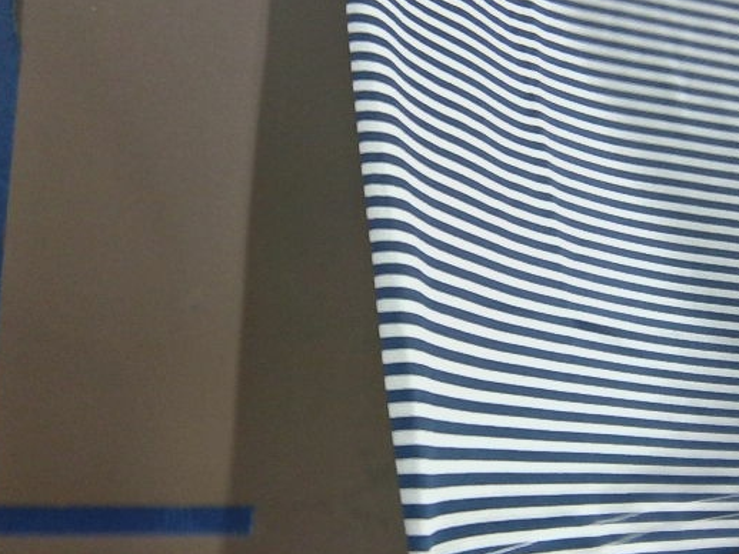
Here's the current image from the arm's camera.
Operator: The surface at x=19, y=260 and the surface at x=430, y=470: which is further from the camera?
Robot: the surface at x=19, y=260
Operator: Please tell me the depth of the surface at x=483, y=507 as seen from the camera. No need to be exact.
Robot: 22 centimeters
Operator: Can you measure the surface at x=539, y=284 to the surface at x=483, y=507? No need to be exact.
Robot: 9 centimeters
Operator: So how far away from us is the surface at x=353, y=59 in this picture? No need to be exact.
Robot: 23 centimeters
